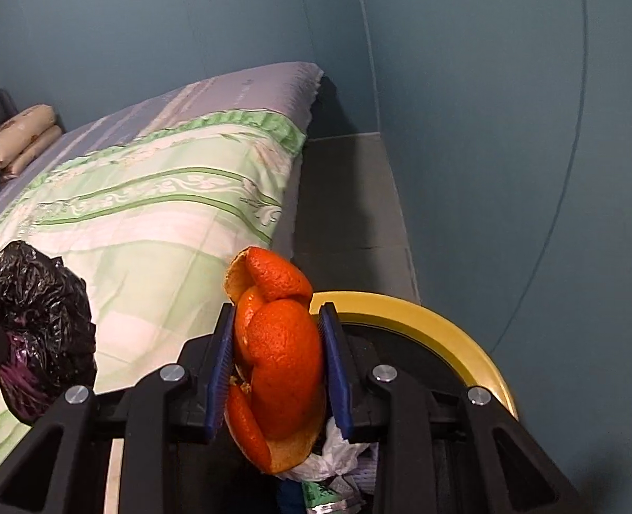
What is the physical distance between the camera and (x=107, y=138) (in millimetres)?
1104

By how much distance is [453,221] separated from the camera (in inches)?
20.27

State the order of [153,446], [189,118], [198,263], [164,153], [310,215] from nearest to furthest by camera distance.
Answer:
[153,446] → [198,263] → [164,153] → [189,118] → [310,215]

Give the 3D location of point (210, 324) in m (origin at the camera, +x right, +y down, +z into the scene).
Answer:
(-0.118, 0.078, 0.347)

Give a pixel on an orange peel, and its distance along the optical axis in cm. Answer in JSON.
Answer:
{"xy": [280, 350], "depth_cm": 9.3}

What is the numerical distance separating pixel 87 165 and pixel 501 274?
3.408ft

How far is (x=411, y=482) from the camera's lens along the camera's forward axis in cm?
4.6

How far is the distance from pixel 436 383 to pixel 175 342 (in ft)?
0.840

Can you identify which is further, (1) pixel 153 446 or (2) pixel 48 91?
(2) pixel 48 91

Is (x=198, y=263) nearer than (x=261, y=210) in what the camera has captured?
Yes

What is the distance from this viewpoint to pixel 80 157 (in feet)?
3.369

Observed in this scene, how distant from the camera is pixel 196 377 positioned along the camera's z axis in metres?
0.078

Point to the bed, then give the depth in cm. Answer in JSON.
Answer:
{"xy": [133, 225], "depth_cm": 44.5}

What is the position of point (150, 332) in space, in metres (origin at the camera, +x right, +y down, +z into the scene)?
(-0.174, 0.084, 0.305)

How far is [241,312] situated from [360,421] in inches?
2.30

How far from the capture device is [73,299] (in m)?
0.101

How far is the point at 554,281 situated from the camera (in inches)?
8.19

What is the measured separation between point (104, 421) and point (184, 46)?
1.815 metres

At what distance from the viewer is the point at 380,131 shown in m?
1.619
